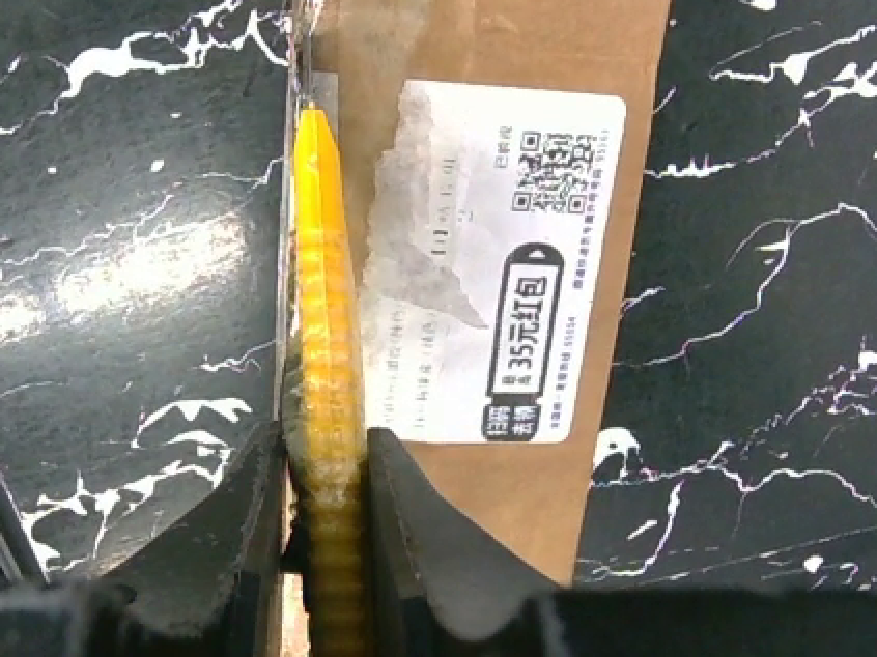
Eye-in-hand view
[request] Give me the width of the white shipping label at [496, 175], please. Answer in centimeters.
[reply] Roughly 4.9 cm.
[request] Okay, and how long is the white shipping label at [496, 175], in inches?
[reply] around 3.0 in
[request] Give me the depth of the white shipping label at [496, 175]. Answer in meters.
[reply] Looks like 0.162 m.
